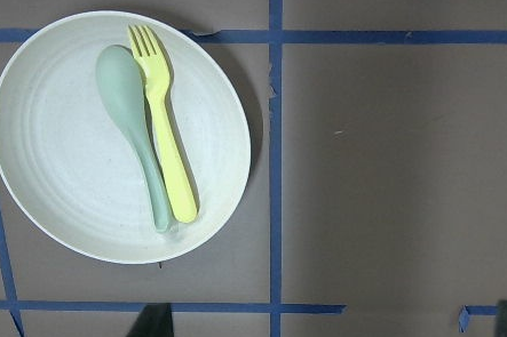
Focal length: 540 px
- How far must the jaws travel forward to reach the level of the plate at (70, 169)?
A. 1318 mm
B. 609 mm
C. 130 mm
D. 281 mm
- D
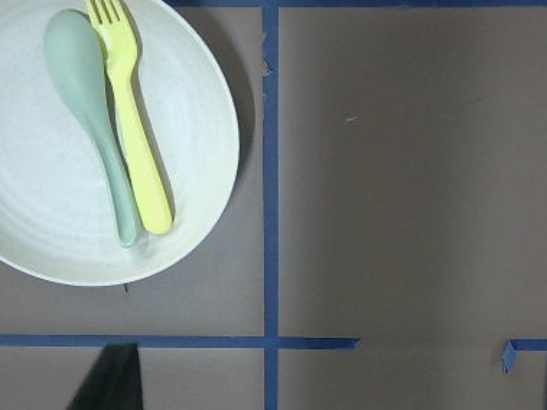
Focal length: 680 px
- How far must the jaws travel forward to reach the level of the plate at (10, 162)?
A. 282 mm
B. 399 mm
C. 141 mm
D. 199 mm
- A
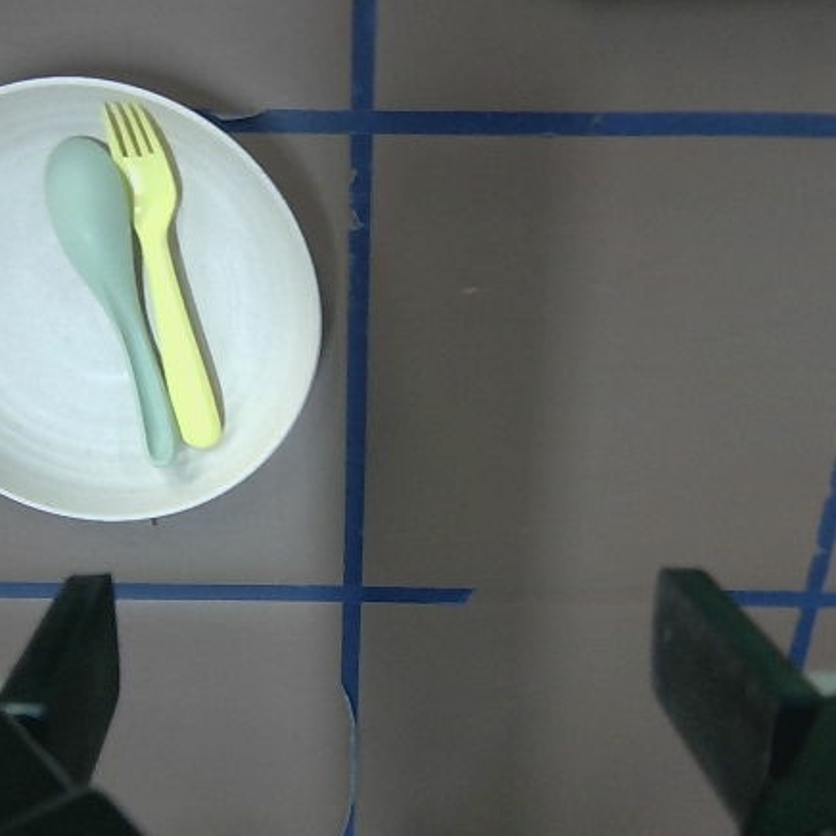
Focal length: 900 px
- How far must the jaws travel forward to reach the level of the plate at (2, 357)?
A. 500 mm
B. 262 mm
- B
